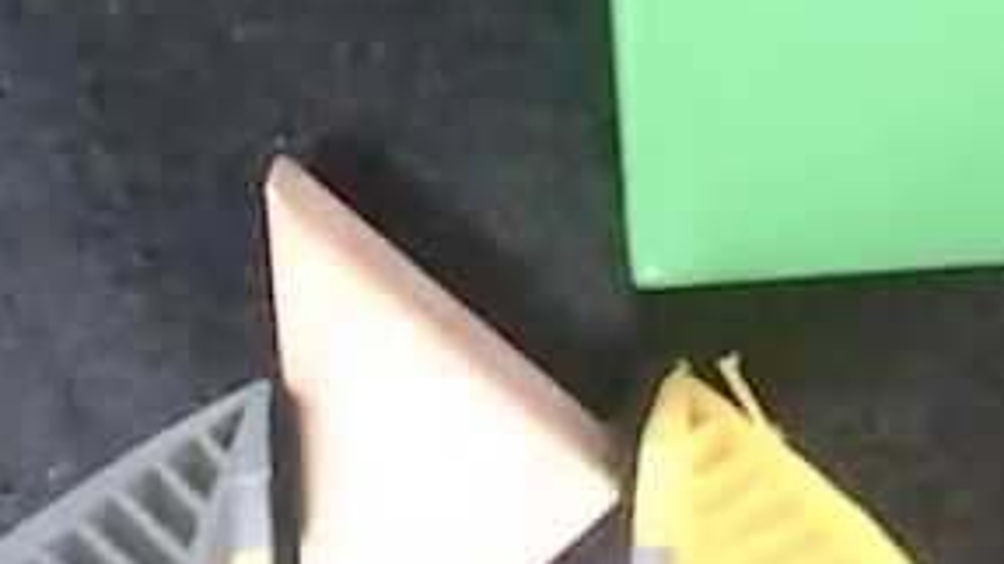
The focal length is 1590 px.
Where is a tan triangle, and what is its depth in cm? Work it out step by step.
Location: (456, 471)
Endpoints: (301, 455), (604, 428)
Size in the image = sqrt((604 - 301)^2 + (455 - 428)^2) = 304 px
Real size ≈ 2.2 cm
Depth = focal length * real size / size in the image = 1590 * 2.2 / 304 = 11.5 cm
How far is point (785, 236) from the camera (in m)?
0.102
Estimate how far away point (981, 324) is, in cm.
11.1
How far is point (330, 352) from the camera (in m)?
0.111
